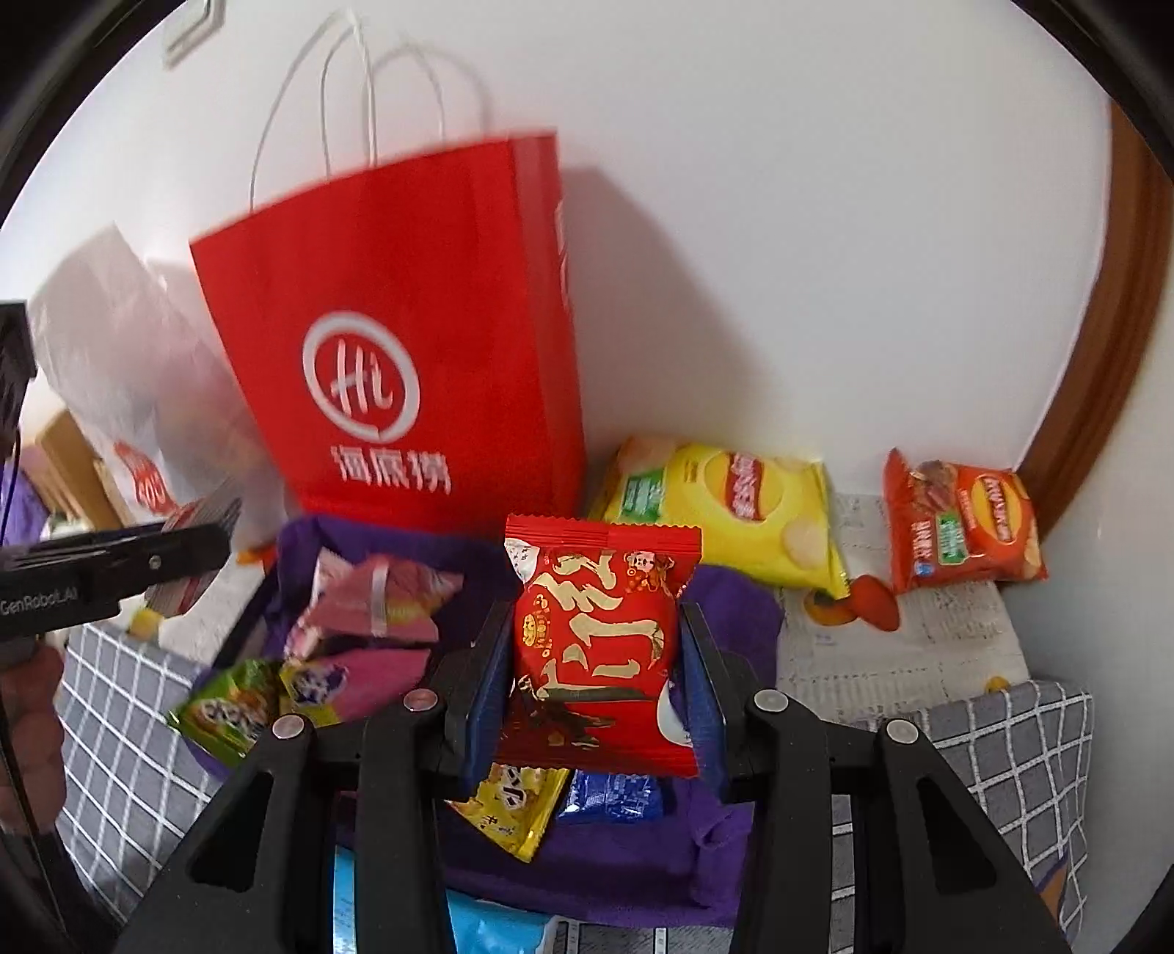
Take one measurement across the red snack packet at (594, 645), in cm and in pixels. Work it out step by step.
Actual size ~ 3.8 cm
Opposite edges: (514, 643), (677, 649)
Size in pixels = sqrt((677 - 514)**2 + (649 - 643)**2) = 163 px
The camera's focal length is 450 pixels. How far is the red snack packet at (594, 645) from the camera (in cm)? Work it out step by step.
Distance = focal length * actual size / size in pixels = 450 * 3.8 / 163 = 10.5 cm
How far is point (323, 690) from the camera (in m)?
0.17
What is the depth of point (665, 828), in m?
0.18
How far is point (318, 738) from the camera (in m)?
0.07
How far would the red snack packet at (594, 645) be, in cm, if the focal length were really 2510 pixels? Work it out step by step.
Distance = focal length * actual size / size in pixels = 2510 * 3.8 / 163 = 58.5 cm
